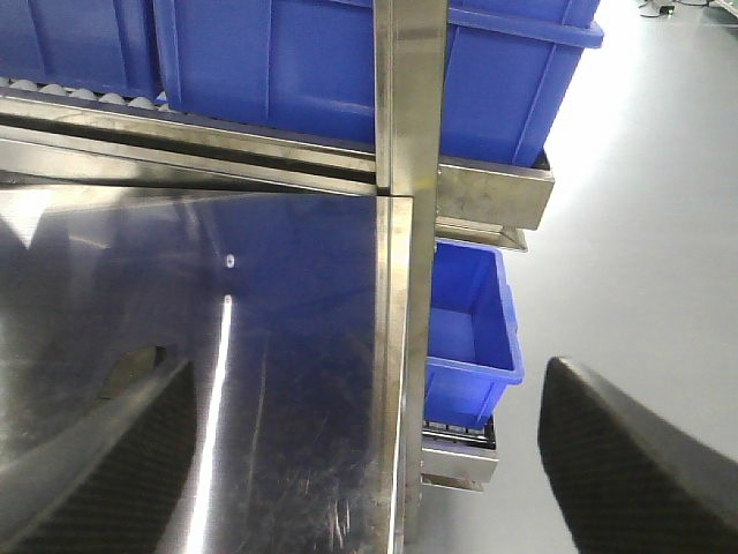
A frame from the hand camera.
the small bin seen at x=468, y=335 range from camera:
123.0 cm
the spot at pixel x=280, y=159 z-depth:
64.6 cm
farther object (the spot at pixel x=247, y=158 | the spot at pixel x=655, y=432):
The spot at pixel x=247, y=158
